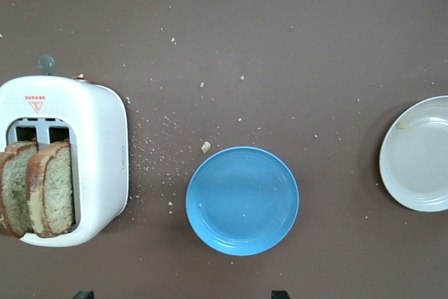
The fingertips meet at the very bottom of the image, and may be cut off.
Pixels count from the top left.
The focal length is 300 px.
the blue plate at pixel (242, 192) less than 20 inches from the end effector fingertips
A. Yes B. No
A. Yes
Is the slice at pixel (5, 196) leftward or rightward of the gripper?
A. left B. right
A. left
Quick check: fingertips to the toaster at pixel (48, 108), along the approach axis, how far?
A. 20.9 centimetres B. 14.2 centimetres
A. 20.9 centimetres
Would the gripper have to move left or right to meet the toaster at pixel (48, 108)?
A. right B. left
B. left
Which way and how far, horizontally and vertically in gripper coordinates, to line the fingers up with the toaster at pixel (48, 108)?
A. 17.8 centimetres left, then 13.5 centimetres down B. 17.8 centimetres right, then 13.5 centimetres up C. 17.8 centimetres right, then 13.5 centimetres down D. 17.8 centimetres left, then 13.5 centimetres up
D. 17.8 centimetres left, then 13.5 centimetres up
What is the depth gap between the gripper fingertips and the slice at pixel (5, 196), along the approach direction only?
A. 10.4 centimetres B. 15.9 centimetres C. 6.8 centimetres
B. 15.9 centimetres
